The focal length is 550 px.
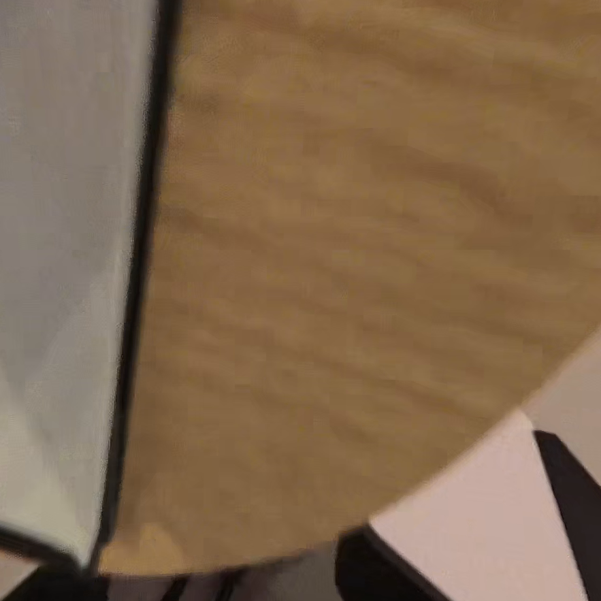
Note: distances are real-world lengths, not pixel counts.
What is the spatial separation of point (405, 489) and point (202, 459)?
0.012m

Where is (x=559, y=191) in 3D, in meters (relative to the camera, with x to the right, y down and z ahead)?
(0.010, -0.004, 0.024)

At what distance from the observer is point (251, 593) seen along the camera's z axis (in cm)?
13.3

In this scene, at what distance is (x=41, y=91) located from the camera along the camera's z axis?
0.021m

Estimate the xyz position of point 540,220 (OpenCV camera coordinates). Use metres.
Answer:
(0.009, -0.003, 0.024)

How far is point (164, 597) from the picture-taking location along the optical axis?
0.120m

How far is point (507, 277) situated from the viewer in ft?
0.084

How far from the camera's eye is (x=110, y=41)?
0.81 inches

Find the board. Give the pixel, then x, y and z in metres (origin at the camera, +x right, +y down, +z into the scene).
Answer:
(454, 79), at (0.005, -0.008, 0.022)

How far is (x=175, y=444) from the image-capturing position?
30mm

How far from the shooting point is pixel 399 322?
0.027 m

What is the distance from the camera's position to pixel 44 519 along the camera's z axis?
3.9 cm
